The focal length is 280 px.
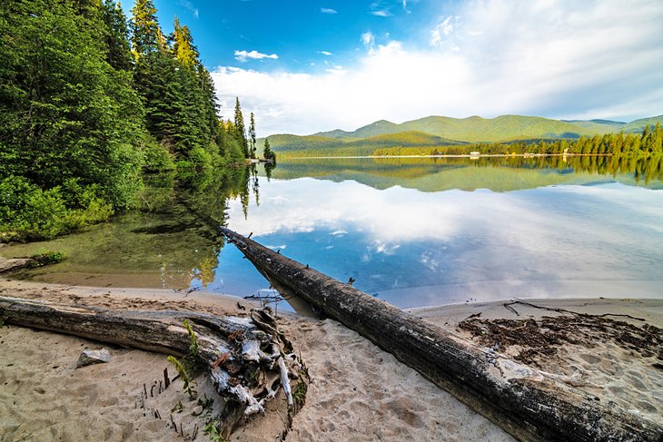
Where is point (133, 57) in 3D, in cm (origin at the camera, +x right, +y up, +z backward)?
(-2486, 2048, -3519)

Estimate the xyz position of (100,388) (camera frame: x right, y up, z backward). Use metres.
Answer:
(-3.00, -2.18, -3.65)

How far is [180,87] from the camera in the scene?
4319cm

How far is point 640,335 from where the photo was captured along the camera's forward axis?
494 centimetres

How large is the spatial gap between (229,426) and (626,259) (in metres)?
12.4

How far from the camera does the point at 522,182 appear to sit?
3147 cm

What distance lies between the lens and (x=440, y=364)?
148 inches

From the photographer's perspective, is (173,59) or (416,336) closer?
(416,336)

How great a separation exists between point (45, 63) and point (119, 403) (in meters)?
13.7

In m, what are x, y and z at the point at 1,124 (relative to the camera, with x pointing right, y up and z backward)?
(-11.26, 3.28, -9.58)

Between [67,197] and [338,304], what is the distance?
12745 mm

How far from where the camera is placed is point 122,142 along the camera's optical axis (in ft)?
44.2

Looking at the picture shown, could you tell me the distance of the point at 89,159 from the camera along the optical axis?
459 inches

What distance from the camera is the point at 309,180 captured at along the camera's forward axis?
135 feet

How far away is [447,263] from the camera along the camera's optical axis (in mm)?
9180

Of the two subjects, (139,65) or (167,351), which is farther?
(139,65)

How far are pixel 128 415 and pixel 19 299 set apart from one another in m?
4.42

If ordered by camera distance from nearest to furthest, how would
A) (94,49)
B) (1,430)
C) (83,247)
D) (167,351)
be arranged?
(1,430), (167,351), (83,247), (94,49)

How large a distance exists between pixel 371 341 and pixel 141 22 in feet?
191

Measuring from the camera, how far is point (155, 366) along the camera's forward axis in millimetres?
4082

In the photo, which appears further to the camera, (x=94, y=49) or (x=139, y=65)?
(x=139, y=65)

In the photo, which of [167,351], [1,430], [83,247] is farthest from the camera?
[83,247]

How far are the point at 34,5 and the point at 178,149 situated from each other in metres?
35.8
